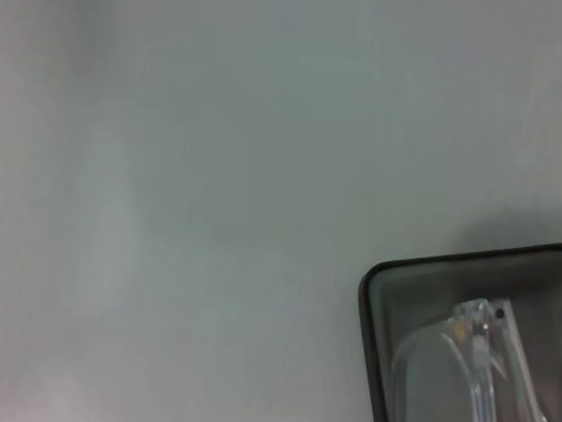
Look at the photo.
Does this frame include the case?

yes

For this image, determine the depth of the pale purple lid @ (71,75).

not in this picture

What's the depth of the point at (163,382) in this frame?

23.3 centimeters

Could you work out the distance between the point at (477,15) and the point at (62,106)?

14.5 centimeters

